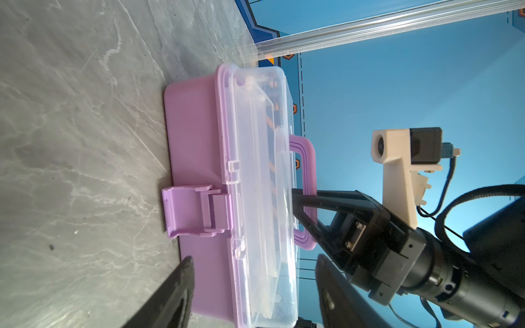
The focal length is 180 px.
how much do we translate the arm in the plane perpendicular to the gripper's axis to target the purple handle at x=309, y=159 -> You'd go 59 millimeters to the right and 1 millimeter up.
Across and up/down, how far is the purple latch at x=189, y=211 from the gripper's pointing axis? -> To line the gripper up with the purple latch at x=189, y=211 in its own frame, it should move 65 millimeters to the left and 36 millimeters down.
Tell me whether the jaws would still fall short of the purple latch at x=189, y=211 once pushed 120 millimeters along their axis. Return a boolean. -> False
